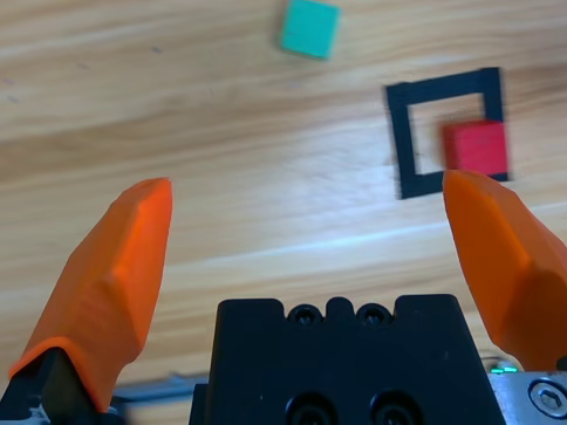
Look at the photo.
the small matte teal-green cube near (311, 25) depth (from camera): 0.354 meters
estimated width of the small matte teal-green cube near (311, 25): 0.040 meters
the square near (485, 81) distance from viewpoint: 0.398 meters
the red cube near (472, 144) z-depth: 0.367 meters
